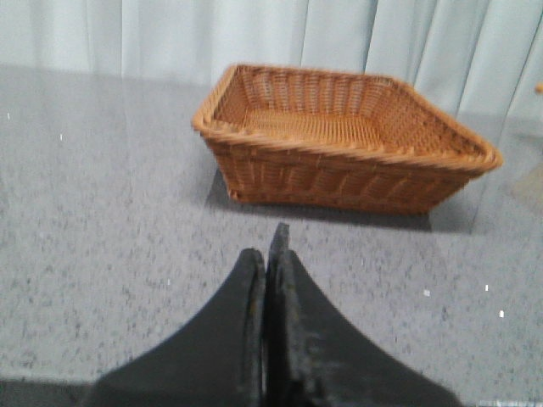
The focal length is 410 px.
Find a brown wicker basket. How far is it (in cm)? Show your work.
Pixel: (339, 144)
Endpoints: (194, 129), (499, 152)
Span in pixels = sqrt((499 - 194)**2 + (152 - 129)**2) = 306 px
Actual span ~ 23.3 cm
Depth = focal length * actual span / span in pixels = 410 * 23.3 / 306 = 31.2 cm
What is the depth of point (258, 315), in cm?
8.8
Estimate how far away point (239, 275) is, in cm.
9.5
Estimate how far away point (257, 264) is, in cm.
10.4
